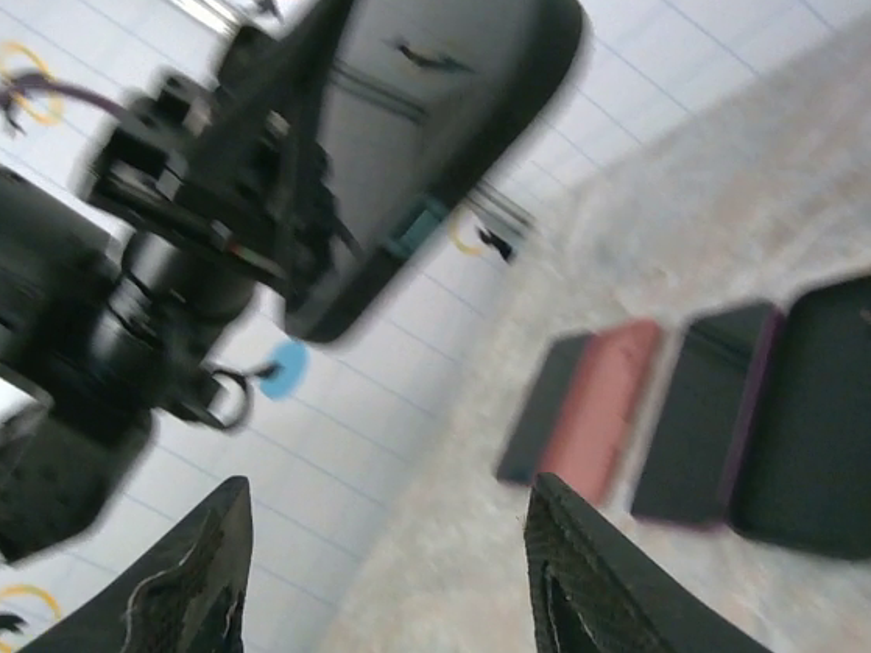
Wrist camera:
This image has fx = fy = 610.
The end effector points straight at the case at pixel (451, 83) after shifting one centimetre to the right and six centimetres up.
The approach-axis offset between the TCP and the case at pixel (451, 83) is three centimetres.
